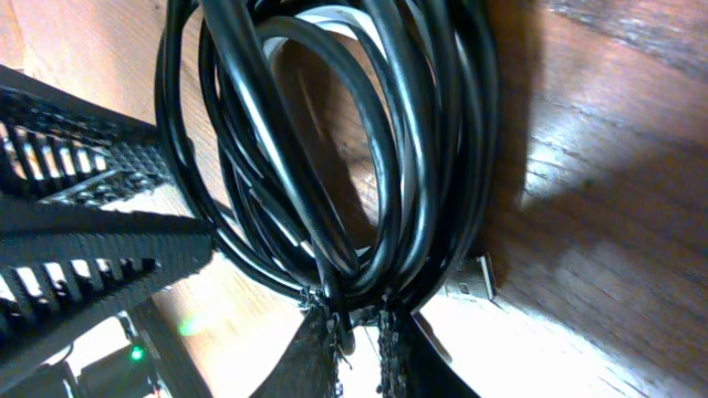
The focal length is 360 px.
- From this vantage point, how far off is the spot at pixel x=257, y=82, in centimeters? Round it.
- It's about 6 centimeters away.
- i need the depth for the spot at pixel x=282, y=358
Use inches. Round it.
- The depth is 3 inches.
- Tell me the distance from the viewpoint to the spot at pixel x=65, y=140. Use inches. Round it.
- 5 inches.
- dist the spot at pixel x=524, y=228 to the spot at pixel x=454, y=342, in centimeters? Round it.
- About 4 centimeters, straight-line.
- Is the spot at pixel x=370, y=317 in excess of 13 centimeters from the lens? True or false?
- false
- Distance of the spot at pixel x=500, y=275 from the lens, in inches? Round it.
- 3 inches from the camera.
